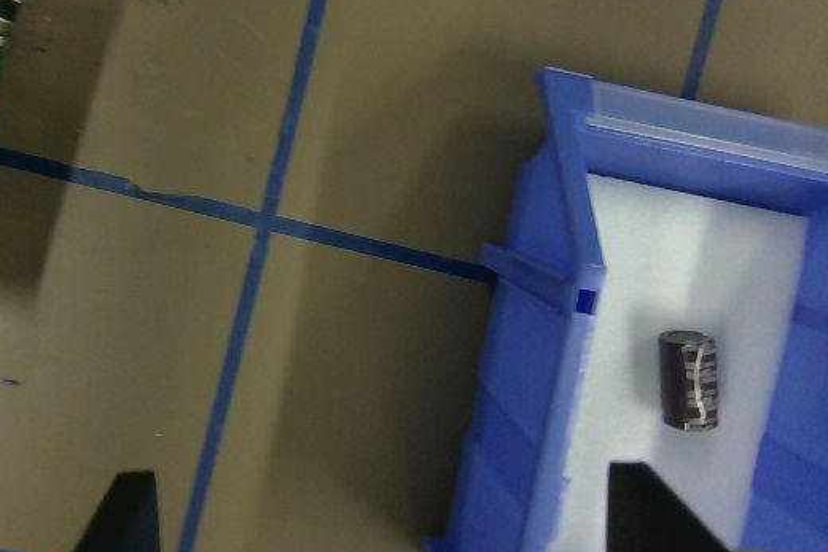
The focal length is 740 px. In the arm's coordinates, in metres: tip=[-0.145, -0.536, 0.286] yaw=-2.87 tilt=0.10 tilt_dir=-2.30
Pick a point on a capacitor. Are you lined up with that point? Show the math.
Capacitor: at (688, 353)
Where the gripper would land: (304, 288)
Gap right in the picture ~ 0.223 m
Gap up in the picture ~ -0.040 m
Picture right, in the arm's axes = (cos(yaw), sin(yaw)) = (cos(-2.87), sin(-2.87)) = (-0.963, -0.268)
Picture up, in the arm's axes = (-sin(yaw), cos(yaw)) = (0.268, -0.963)
Move = gap right * picture right + gap up * picture up = 0.223 * (-0.963, -0.268) + (-0.040) * (0.268, -0.963) = (-0.225, -0.021) m
Target = tip + move = (-0.145, -0.536) + (-0.225, -0.021) = (-0.370, -0.557) m
Length of the move = sqrt((-0.225)**2 + (-0.021)**2) = 0.226 m
Lined up (within 0.02 m)? 0.226 >= 0.02, so no
